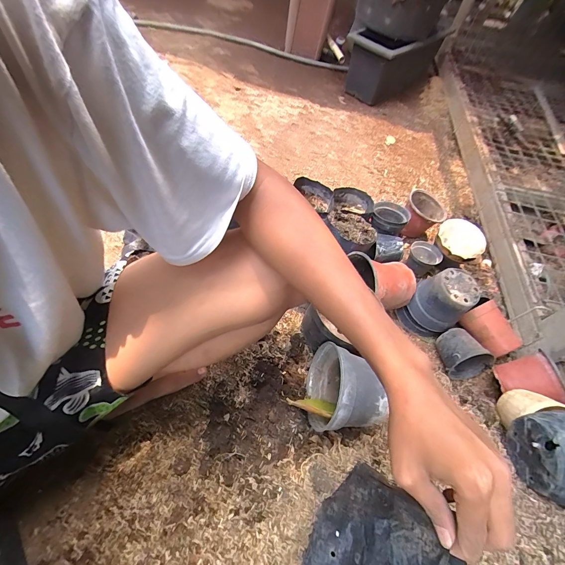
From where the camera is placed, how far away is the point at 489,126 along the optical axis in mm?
1032

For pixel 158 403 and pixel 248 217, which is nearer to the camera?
pixel 248 217

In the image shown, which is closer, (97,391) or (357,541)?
(357,541)

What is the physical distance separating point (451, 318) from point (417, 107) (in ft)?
3.984

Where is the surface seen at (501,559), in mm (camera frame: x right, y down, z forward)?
(249, 315, 341)

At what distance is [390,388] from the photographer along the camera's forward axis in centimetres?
24.4

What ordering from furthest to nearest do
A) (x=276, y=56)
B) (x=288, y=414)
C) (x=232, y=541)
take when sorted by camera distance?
(x=276, y=56) → (x=288, y=414) → (x=232, y=541)

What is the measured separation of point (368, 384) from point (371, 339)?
226 millimetres

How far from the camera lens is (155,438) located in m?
0.478

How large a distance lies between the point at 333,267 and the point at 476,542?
21.9 cm

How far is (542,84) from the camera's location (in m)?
1.183

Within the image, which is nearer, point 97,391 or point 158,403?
point 97,391

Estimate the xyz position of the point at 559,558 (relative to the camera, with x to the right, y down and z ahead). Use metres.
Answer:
(0.317, 0.317, 0.343)

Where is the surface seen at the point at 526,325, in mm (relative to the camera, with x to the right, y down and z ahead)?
(537, 94, 658)

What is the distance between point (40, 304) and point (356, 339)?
25.1 cm

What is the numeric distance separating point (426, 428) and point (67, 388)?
1.173 feet

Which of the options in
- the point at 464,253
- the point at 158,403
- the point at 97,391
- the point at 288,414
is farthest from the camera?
the point at 464,253

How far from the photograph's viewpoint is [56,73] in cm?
15.2

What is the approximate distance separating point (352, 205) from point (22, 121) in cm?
75.2

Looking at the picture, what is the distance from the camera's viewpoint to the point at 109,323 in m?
0.339

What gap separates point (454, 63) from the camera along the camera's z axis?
1.457 meters

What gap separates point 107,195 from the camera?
0.823 ft

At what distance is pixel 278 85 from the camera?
151.6 centimetres
